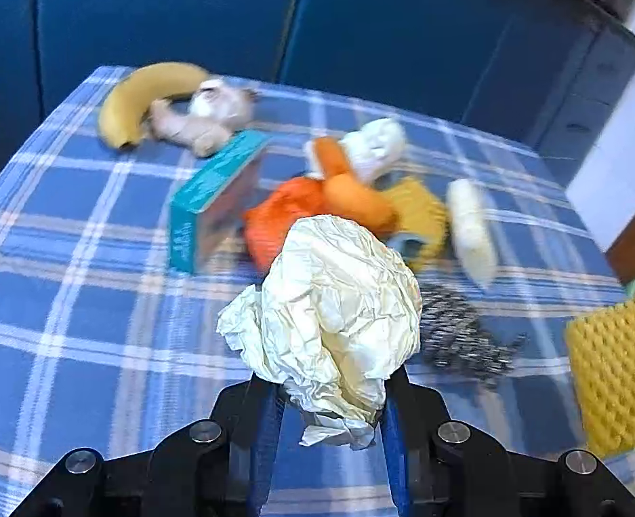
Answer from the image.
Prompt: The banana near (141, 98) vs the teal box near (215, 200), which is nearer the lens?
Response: teal box

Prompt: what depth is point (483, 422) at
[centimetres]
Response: 20.8

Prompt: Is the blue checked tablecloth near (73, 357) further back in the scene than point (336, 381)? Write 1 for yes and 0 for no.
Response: 1

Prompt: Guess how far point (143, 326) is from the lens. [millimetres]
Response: 203

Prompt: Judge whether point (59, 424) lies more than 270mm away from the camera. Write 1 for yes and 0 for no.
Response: 0

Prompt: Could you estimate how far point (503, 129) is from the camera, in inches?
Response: 38.6

